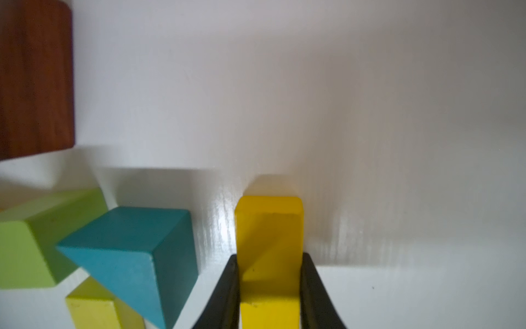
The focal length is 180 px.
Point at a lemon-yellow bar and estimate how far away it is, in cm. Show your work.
Pixel: (269, 217)
Edges: (237, 262), (301, 262)
Span in the image = 301 − 237 = 64 px
Actual span ≈ 2.8 cm
Depth = focal length × actual span / span in the image = 180 × 2.8 / 64 = 7.9 cm
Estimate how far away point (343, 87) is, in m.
0.08
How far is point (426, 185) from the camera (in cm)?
8.9
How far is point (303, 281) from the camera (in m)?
0.08
